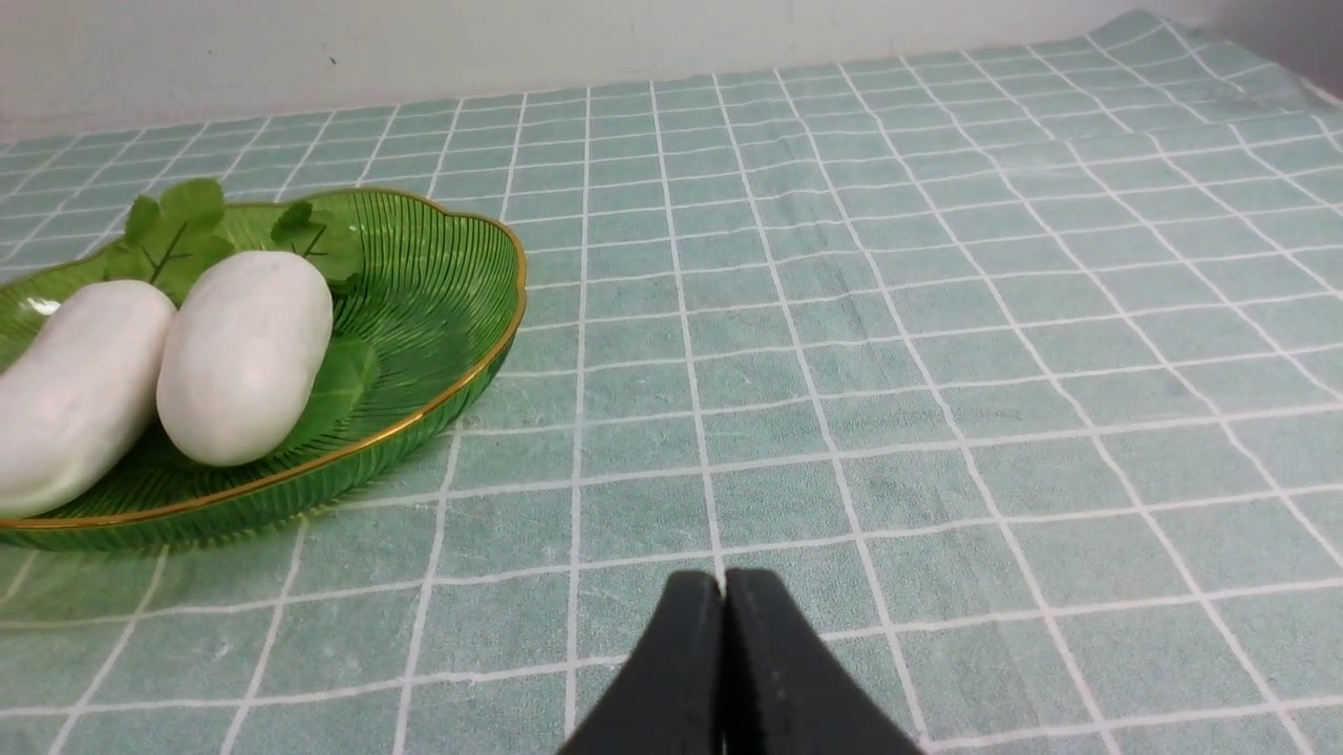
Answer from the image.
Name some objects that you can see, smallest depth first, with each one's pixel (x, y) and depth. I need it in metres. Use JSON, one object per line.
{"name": "white radish", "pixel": [82, 393], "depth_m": 0.347}
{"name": "white radish", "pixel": [244, 349], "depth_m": 0.362}
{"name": "green leaf", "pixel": [349, 366], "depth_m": 0.433}
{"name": "green leaf", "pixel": [124, 260], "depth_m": 0.439}
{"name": "green leaf", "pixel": [144, 213], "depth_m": 0.440}
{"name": "green leaf", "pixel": [201, 251], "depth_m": 0.447}
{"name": "green leaf", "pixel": [199, 202], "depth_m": 0.452}
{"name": "green plate", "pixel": [434, 310], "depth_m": 0.462}
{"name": "green leaf", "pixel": [331, 244], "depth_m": 0.474}

